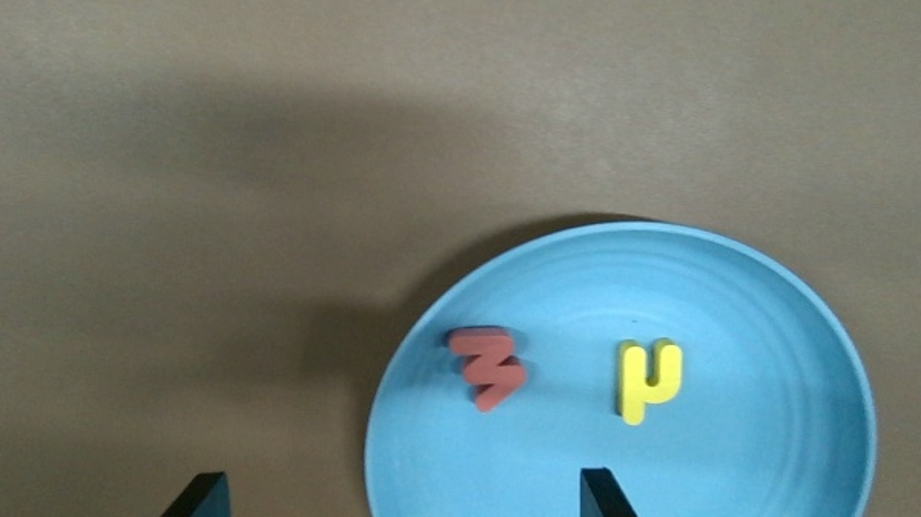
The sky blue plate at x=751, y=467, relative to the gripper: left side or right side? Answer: Right.
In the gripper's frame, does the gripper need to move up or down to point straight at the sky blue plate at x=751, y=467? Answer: Down.
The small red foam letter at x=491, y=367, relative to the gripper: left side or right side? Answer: Right.
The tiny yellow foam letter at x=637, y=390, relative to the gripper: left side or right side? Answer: Right.
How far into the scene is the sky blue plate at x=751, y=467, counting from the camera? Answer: 248 mm.
